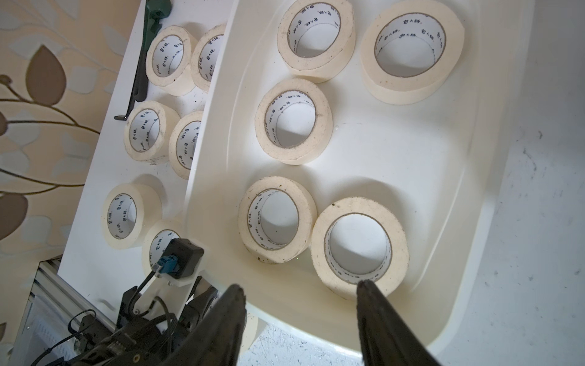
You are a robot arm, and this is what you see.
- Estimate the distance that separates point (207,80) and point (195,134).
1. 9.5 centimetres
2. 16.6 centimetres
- 1
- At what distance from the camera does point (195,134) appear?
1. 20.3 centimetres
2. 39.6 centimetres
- 2
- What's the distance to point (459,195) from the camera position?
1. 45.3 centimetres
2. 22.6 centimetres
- 2
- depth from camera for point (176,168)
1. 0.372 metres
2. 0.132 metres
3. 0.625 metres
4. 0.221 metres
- 1
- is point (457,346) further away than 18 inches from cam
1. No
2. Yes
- 1
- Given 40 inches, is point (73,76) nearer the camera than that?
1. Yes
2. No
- 1
